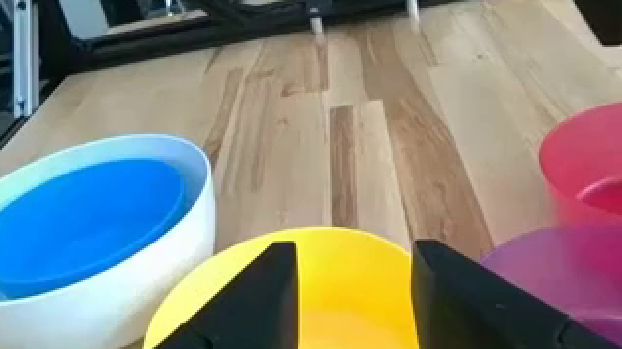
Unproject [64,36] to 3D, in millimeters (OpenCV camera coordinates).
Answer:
(-284, -159, 725)

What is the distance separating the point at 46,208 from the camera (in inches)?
15.74

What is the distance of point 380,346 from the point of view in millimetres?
288

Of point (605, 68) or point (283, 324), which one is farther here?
point (605, 68)

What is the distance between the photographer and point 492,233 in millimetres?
355

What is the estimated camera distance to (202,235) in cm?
34.0

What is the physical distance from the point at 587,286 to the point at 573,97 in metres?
0.229

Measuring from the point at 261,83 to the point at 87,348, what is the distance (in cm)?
34.7

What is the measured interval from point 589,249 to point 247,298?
232 mm

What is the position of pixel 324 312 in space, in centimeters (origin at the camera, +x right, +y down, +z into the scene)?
(0.6, 6.6, 30.9)

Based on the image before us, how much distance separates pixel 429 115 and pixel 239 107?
0.175m

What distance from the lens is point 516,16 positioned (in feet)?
2.096

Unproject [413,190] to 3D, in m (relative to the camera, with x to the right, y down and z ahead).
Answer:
(0.065, 0.010, 0.406)

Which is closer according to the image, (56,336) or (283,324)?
(283,324)

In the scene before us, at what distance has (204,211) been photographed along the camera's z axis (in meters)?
0.336

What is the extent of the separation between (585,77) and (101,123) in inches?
16.69

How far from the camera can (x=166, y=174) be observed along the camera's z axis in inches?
15.34

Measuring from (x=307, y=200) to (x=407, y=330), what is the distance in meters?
0.152

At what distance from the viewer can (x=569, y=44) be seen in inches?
21.88

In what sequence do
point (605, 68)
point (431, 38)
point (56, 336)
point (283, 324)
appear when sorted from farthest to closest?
point (431, 38), point (605, 68), point (56, 336), point (283, 324)

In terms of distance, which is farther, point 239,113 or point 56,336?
point 239,113

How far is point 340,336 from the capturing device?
299 millimetres

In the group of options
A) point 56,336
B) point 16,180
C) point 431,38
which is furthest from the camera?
point 431,38
